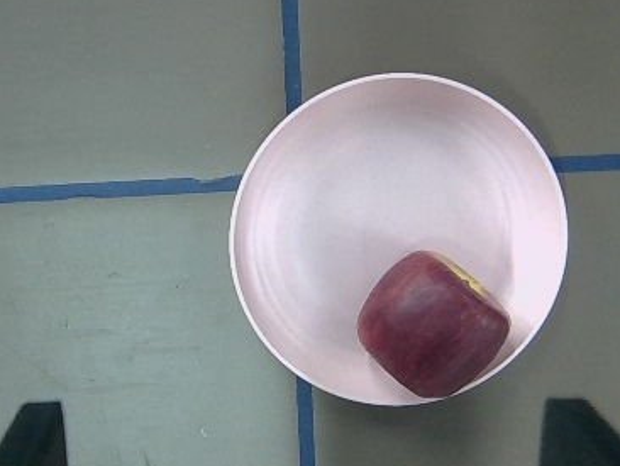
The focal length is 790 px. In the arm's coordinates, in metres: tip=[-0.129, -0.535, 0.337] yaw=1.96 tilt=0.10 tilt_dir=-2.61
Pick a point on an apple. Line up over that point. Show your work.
Apple: pixel (431, 326)
Spot straight below the gripper: (283, 237)
Error right in the picture: about 0.077 m
Error up in the picture: about -0.040 m
Picture right, in the arm's axes = (cos(yaw), sin(yaw)) = (cos(1.96), sin(1.96)) = (-0.379, 0.925)
Picture up, in the arm's axes = (-sin(yaw), cos(yaw)) = (-0.925, -0.379)
Move = error right * picture right + error up * picture up = 0.077 * (-0.379, 0.925) + (-0.040) * (-0.925, -0.379) = (0.008, 0.086) m
Target = tip + move = (-0.129, -0.535) + (0.008, 0.086) = (-0.121, -0.449) m
Length of the move = sqrt(0.008^2 + 0.086^2) = 0.086 m
Lined up before moving (within 0.02 m)? 0.086 >= 0.02, so no
